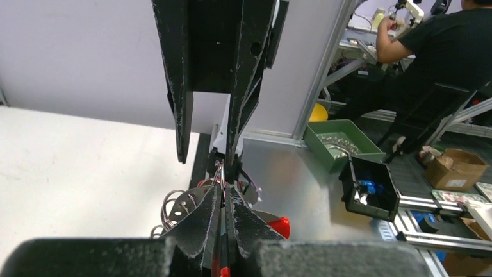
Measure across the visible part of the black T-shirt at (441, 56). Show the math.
Actual span ~ 35.4 cm
Endpoints: (434, 17), (447, 84)
Apparent span = sqrt((447 - 434)**2 + (84 - 17)**2) = 68 px
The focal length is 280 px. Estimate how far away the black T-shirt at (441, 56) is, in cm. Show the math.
Depth = focal length * actual span / apparent span = 280 * 35.4 / 68 = 145.8 cm
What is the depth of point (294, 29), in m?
0.75
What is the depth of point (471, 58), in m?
1.40
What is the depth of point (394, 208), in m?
0.71
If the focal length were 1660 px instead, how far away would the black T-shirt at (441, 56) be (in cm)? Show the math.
Depth = focal length * actual span / apparent span = 1660 * 35.4 / 68 = 864.2 cm
